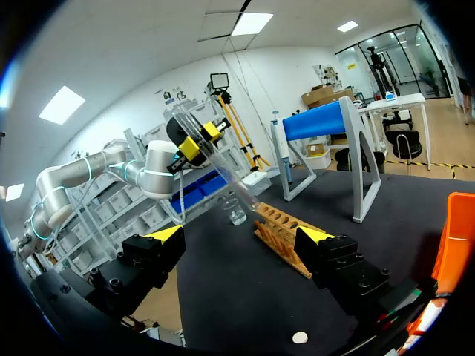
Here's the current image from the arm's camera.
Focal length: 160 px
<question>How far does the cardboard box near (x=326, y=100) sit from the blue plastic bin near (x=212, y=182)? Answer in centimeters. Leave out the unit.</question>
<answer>279.3</answer>
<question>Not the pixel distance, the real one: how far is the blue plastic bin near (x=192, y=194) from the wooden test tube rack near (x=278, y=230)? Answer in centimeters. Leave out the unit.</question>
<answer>159.4</answer>
